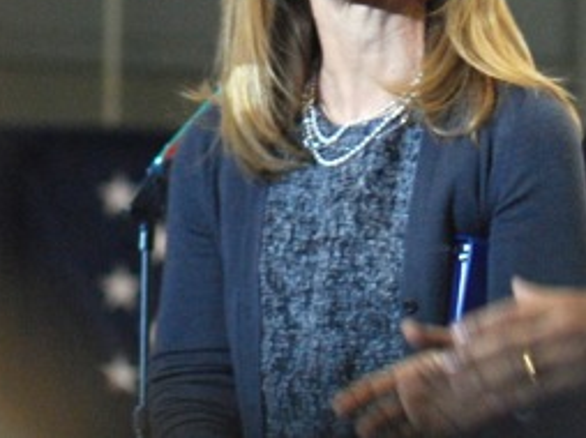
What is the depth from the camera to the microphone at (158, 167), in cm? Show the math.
Edge pixels: (206, 98), (148, 223)
True span across the view ~ 14.8 cm
Apparent span = sqrt((206 - 148)**2 + (223 - 98)**2) = 138 px
Focal length ~ 4430 px
Depth = focal length * true span / apparent span = 4430 * 14.8 / 138 = 475.1 cm
